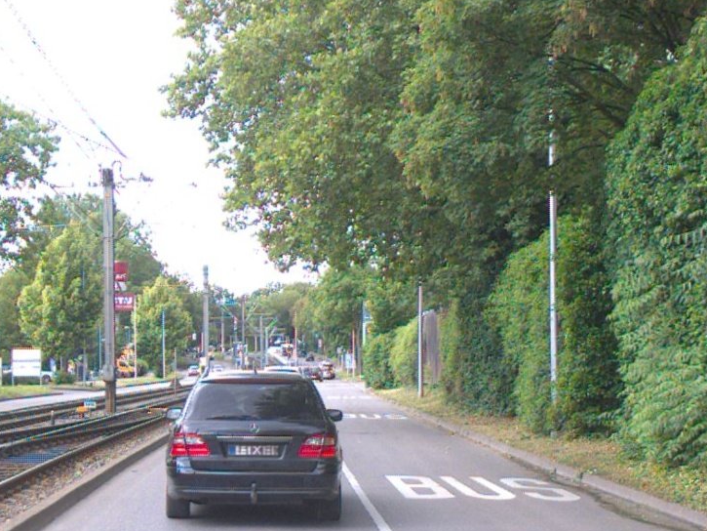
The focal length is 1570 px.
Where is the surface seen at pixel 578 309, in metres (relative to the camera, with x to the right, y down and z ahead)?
(4.10, 0.79, 29.04)

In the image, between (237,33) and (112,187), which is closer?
(237,33)

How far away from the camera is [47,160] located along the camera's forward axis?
7407cm

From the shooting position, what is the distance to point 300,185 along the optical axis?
37044 millimetres

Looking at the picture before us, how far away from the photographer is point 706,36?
18.3 meters

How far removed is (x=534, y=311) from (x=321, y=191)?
22.9 ft

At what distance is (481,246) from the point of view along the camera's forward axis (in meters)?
42.1

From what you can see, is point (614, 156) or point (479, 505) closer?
point (479, 505)

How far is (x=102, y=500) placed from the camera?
58.1 feet

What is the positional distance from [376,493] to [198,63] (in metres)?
25.5

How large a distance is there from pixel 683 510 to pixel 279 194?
2379 cm

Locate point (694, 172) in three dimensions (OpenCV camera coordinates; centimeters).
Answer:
(390, -101, 1843)

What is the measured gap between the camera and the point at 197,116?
143 ft

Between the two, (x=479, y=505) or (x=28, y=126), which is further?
(x=28, y=126)

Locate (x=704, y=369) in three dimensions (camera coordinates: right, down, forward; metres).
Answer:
(4.07, 1.15, 18.51)

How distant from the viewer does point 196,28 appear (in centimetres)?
4630

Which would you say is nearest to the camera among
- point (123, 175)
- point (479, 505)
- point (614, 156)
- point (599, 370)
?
point (479, 505)

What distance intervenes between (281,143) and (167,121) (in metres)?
7.03

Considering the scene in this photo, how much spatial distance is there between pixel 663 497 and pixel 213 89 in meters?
27.3

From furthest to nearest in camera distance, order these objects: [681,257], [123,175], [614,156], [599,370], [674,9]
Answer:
1. [123,175]
2. [599,370]
3. [674,9]
4. [614,156]
5. [681,257]

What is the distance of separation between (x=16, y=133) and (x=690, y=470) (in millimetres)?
58982

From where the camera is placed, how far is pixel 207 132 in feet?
144

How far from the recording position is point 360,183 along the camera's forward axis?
132 ft
